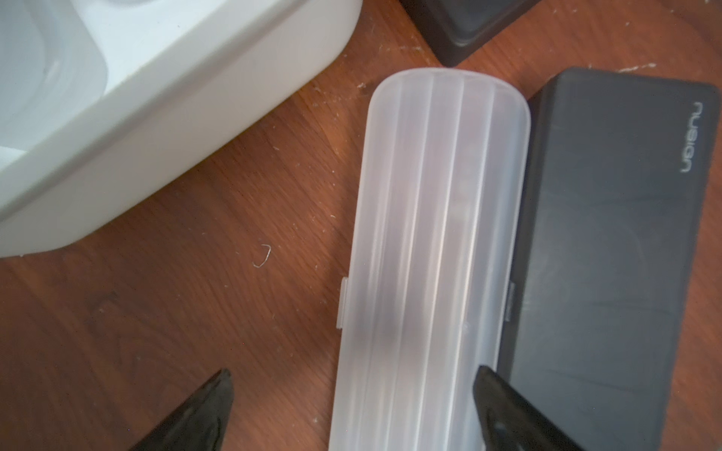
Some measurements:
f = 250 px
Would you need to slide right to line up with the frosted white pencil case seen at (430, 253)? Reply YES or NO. YES.
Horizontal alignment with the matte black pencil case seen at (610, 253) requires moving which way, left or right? right
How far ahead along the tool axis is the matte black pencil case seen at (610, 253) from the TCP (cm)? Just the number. 3.0
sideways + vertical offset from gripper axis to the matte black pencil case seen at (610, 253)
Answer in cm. right: 10.8, up: 3.2
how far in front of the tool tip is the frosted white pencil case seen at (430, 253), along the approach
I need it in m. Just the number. 0.053
